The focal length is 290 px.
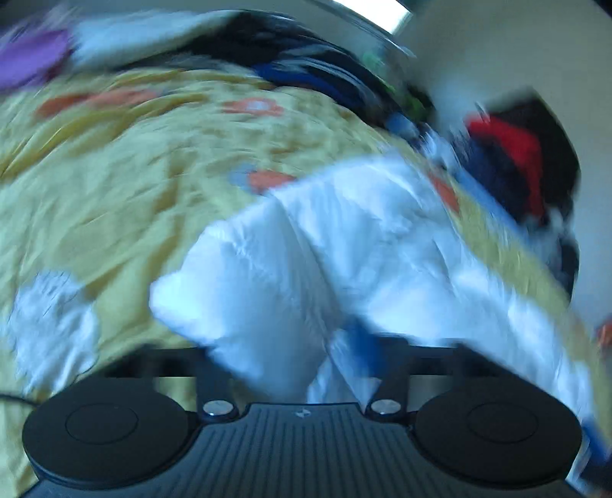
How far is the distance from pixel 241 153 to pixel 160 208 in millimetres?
118

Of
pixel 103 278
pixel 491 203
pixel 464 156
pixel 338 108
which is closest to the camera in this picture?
pixel 103 278

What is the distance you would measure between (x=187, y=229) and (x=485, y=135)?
1771 millimetres

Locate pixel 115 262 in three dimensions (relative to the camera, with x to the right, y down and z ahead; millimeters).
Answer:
(-111, 4, 146)

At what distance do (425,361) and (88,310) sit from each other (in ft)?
0.520

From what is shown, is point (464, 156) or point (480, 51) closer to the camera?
point (464, 156)

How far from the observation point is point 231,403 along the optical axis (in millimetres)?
62

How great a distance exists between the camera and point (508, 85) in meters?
1.542

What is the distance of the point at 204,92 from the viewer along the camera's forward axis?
377 mm

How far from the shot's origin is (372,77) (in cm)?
53.7

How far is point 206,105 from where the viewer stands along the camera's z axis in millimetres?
338

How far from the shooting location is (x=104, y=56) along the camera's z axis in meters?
0.368

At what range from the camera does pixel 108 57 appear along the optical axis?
374mm

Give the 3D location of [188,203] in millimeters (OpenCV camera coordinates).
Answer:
(-84, -39, 203)

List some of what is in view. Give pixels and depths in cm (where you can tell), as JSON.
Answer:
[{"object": "white puffy jacket", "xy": [344, 245]}, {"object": "yellow flowered quilt", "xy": [115, 184], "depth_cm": 17.8}]

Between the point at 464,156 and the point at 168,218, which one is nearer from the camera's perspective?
the point at 168,218

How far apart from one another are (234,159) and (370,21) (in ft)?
7.517

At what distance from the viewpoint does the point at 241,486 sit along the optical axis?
0.122 feet
